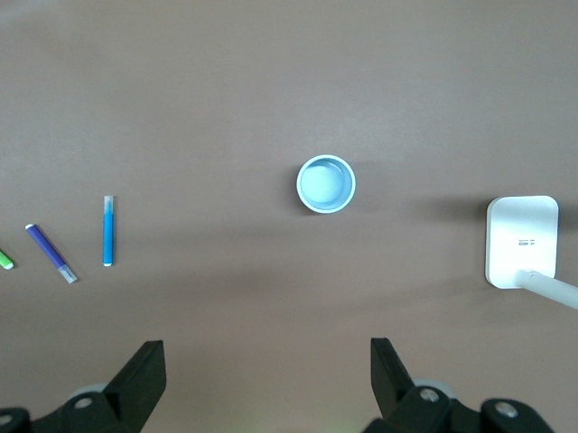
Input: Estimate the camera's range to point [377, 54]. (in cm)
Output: ~60.5 cm
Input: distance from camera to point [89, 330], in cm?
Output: ~67.7 cm
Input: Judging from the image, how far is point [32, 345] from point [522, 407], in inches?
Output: ~33.2 in
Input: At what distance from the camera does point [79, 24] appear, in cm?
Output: ~60.5 cm
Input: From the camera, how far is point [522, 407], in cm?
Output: ~9.4 cm
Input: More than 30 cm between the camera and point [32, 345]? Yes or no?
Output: Yes
